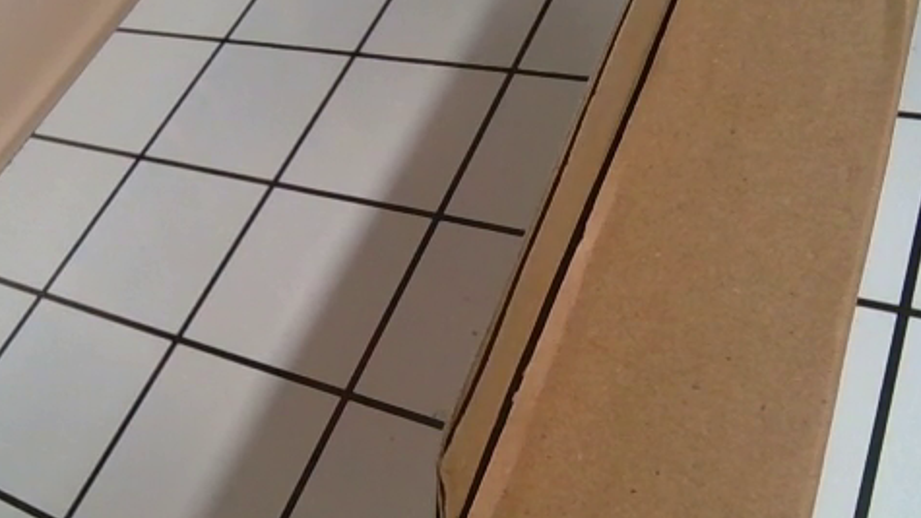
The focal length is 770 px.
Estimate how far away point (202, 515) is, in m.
0.325
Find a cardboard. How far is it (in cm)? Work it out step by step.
Position in the image: (633, 454)
Edges: (541, 217), (858, 285)
Size in the image = sqrt((858 - 541)^2 + (285 - 217)^2) = 324 px
Actual size: about 5.5 cm
Distance from the camera = focal length * actual size / size in the image = 770 * 5.5 / 324 = 13.1 cm
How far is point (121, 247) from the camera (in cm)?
42.0
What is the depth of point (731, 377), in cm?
12.3
